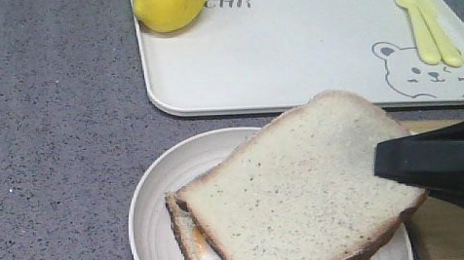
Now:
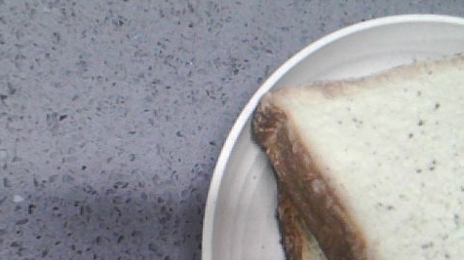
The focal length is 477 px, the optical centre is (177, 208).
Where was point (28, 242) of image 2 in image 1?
[47, 257]
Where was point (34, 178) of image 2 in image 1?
[47, 229]
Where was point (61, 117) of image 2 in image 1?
[58, 201]
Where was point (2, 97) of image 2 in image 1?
[28, 198]
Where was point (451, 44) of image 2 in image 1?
[243, 138]
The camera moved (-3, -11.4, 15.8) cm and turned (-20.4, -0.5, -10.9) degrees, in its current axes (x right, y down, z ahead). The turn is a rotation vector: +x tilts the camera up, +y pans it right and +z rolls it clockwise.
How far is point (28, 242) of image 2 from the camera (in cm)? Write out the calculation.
In image 1: (47, 257)
Lens distortion: small
Corrected for the turn = (47, 257) rotated by (20.4, 0.5, 10.9) degrees = (56, 59)
Disparity in y = 59 - 242 = -183 px
Pixels from centre = 59 - 208 = -149 px
Depth = (focal length × move down - pixels from centre × move ahead) / disparity = (477 × (-11.4) - (-149) × 15.8) / (-183) = (-5437.8 - (-2354.2)) / (-183) = -3083.6 / (-183) = 16.9 cm
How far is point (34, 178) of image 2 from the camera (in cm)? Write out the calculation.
In image 1: (47, 229)
Lens distortion: small
Corrected for the turn = (47, 229) rotated by (20.4, 0.5, 10.9) degrees = (59, 28)
Disparity in y = 28 - 178 = -150 px
Pixels from centre = 28 - 208 = -180 px
Depth = (focal length × move down - pixels from centre × move ahead) / disparity = (477 × (-11.4) - (-180) × 15.8) / (-150) = (-5437.8 - (-2844)) / (-150) = -2593.8 / (-150) = 17.3 cm
